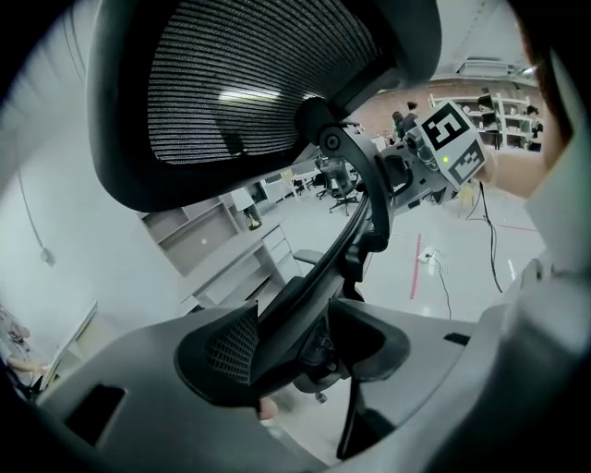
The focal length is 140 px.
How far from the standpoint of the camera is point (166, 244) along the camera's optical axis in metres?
0.86

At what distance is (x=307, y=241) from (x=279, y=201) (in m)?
3.09

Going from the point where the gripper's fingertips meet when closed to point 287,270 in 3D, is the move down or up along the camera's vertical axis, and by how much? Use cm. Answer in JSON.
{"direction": "down", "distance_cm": 28.9}

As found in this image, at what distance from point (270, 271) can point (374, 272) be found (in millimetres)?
1020

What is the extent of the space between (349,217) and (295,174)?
77.80 inches

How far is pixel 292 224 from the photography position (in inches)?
107.46

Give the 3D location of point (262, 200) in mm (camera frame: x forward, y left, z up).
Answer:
(4668, 1131, 1223)

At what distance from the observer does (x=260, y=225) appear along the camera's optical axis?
123.5 cm

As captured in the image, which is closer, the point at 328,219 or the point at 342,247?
the point at 342,247

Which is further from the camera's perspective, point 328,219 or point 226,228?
point 328,219

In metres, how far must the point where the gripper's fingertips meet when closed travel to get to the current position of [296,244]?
1.98

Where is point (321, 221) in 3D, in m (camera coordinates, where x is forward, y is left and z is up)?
(2.442, -0.470, 0.250)

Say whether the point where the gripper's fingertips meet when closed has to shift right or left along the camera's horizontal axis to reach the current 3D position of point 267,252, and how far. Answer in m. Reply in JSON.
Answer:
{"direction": "left", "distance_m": 0.241}

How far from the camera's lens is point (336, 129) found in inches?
4.41

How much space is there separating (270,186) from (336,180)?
3.04 m

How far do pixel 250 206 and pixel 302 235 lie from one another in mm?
1185

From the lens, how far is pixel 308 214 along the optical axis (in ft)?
9.45

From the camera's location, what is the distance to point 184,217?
938mm

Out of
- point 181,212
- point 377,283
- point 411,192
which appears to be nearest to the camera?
point 411,192

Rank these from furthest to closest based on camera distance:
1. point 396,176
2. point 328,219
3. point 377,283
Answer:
point 328,219, point 377,283, point 396,176

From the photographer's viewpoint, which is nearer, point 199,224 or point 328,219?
point 199,224

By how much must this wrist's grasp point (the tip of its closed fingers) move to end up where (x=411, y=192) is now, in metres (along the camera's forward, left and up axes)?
(0.052, -0.159, 0.115)

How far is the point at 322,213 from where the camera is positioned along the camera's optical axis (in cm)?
266.7

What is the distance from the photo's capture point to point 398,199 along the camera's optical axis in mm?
175

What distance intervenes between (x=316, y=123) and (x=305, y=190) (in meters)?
4.42

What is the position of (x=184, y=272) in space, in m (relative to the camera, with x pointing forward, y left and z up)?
(0.944, 0.910, -0.302)

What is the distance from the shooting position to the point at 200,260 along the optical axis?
1.08 m
